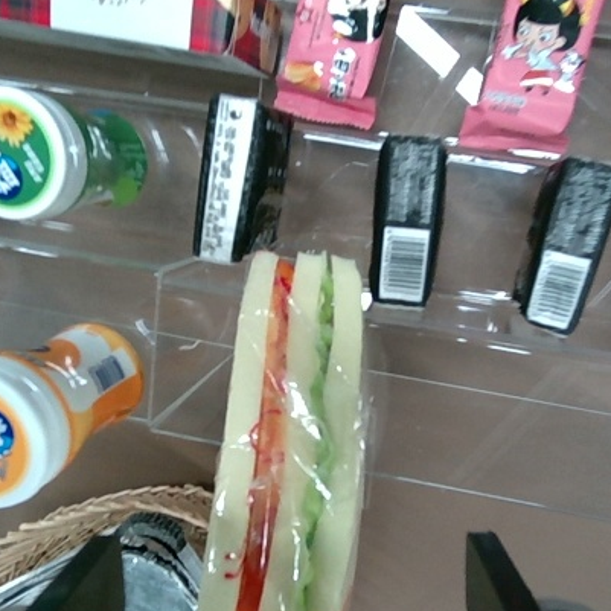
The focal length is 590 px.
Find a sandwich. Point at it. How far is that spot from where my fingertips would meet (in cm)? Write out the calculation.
Where the fingertips would meet: pixel (300, 539), depth ≈ 15.5 cm
Sandwich: pixel (278, 573), depth ≈ 19.3 cm
Forward = object depth − fingertip depth = 19.3 − 15.5 = 3.8 cm
Right of the fingertips ≈ -1.0 cm
Down from the fingertips ≈ 2.5 cm
Distance = √(forward² + right² + down²) = √(3.8² + (-1.0)² + 2.5²) = 4.7 cm
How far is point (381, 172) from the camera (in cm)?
25.7
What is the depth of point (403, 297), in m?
0.27
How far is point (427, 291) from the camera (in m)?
0.27
